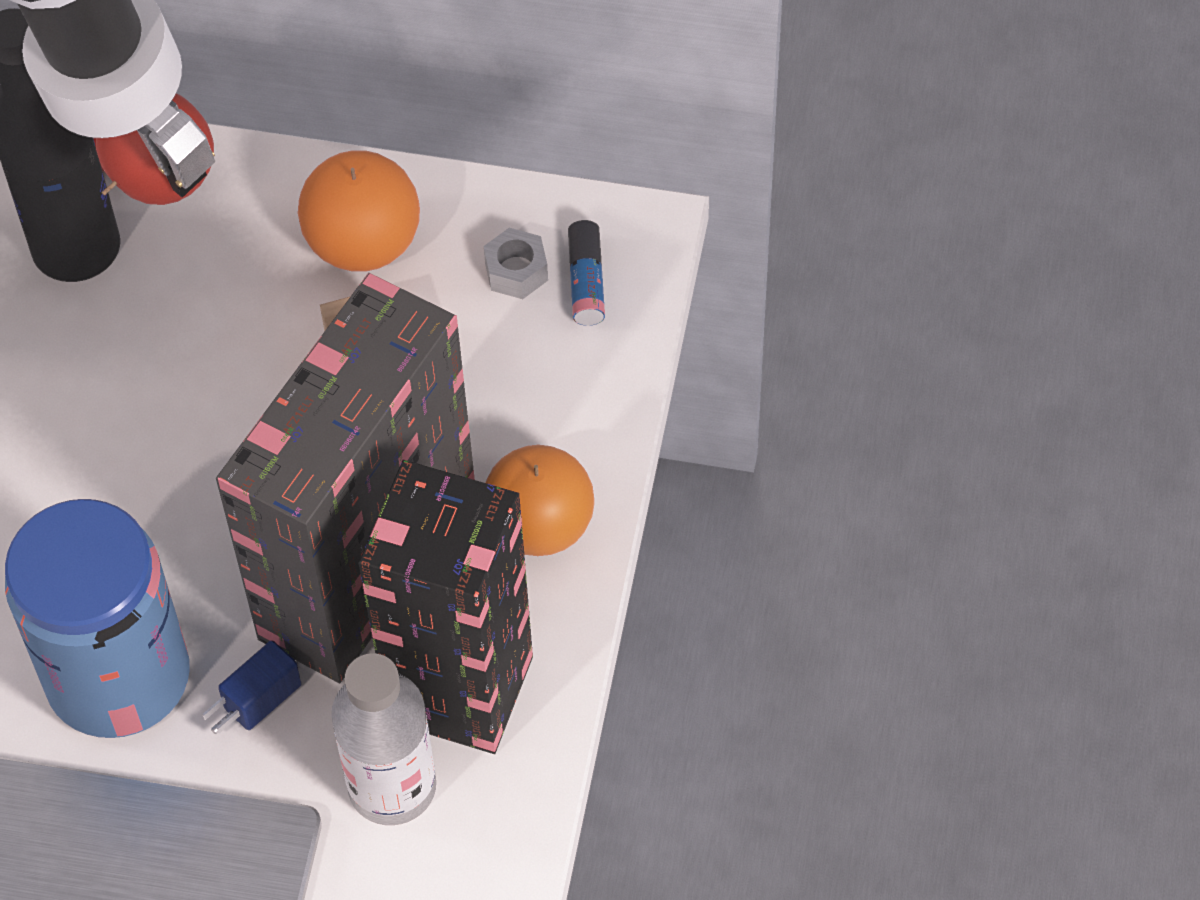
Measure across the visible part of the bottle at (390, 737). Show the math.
True span ≈ 5.2 cm
Opposite edges: (338, 746), (428, 731)
Span in the image = √((428 − 338)² + (746 − 731)²) = 91 px
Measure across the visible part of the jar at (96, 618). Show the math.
True span ≈ 8.7 cm
Opposite edges: (26, 647), (168, 589)
Span in the image = √((168 − 26)² + (647 − 589)²) = 153 px
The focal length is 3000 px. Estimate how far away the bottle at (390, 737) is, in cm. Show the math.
Depth = focal length × true span ÷ span in the image = 3000 × 5.2 ÷ 91 = 171.4 cm
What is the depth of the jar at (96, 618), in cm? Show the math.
Depth = focal length × true span ÷ span in the image = 3000 × 8.7 ÷ 153 = 170.6 cm
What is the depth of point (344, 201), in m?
1.925
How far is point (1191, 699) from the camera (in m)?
2.709
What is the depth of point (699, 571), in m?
2.784
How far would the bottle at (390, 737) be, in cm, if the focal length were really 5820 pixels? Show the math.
Depth = focal length × true span ÷ span in the image = 5820 × 5.2 ÷ 91 = 332.6 cm
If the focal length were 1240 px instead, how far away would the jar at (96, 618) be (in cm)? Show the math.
Depth = focal length × true span ÷ span in the image = 1240 × 8.7 ÷ 153 = 70.5 cm
